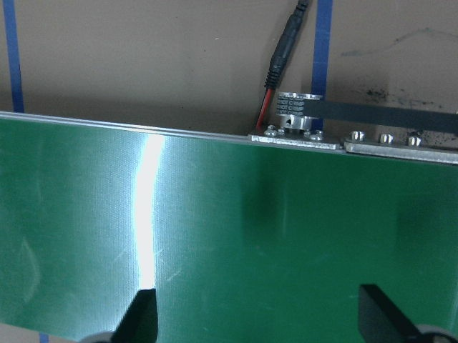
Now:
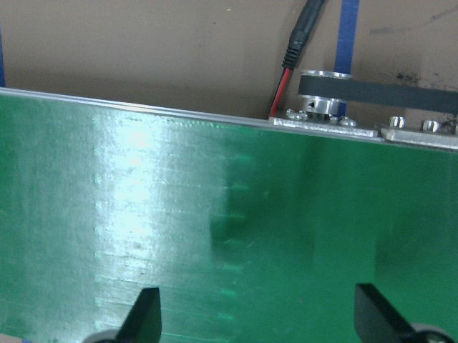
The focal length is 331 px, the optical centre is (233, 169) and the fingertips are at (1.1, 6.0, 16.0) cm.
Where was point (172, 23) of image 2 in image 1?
[167, 51]
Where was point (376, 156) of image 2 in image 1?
[339, 165]
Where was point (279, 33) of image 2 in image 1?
[261, 58]
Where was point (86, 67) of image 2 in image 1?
[94, 91]
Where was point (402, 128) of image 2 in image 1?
[361, 142]
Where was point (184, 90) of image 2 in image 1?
[180, 109]
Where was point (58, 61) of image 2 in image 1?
[69, 87]
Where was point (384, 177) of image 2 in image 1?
[347, 183]
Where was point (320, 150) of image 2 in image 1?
[291, 161]
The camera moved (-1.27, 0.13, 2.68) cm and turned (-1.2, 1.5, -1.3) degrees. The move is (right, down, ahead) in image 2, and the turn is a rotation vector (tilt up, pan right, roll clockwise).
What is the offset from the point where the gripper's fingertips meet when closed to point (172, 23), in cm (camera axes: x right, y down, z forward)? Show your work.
Same point in image 1: (167, 51)
Lens distortion: small
Without the rotation = (167, 51) rotated by (1.2, -1.5, 1.3) degrees = (160, 41)
Shift in y = 41 - 23 = 18 px
Pixels from centre = 41 - 169 = -128 px
Depth = (focal length * move down - pixels from centre * move ahead) / shift = (331 * 0.13 - (-128) * 2.68) / 18 = (43.03 - (-343.04)) / 18 = 386.07 / 18 = 21.4 cm
Right of the camera = (x - centre x) * depth / focal length = (172 - 233) * 21.4 / 331 = -3.9 cm
Down from the camera = (y - centre y) * depth / focal length = (23 - 169) * 21.4 / 331 = -9.4 cm
From the fingertips = (right, down, depth) - fingertips = (-3.9, -9.4, 21.4) - (1.1, 6.0, 16.0) = (-5.0, -15.4, 5.4) cm
Would the fingertips close on that exact spot? no
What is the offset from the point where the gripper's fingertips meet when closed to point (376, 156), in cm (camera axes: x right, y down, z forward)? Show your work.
Same point in image 1: (339, 165)
Lens distortion: small
Without the rotation = (339, 165) rotated by (1.2, -1.5, 1.3) degrees = (330, 160)
Shift in x = 330 - 376 = -46 px
Pixels from centre = 330 - 233 = 97 px
Depth = (focal length * move right - pixels from centre * move ahead) / shift = (331 * (-1.27) - 97 * 2.68) / (-46) = (-420.37 - 259.96) / (-46) = -680.33 / (-46) = 14.8 cm
Right of the camera = (x - centre x) * depth / focal length = (376 - 233) * 14.8 / 331 = 6.4 cm
Down from the camera = (y - centre y) * depth / focal length = (156 - 169) * 14.8 / 331 = -0.6 cm
From the fingertips = (right, down, depth) - fingertips = (6.4, -0.6, 14.8) - (1.1, 6.0, 16.0) = (5.3, -6.6, -1.2) cm
Would the fingertips close on that exact spot? no
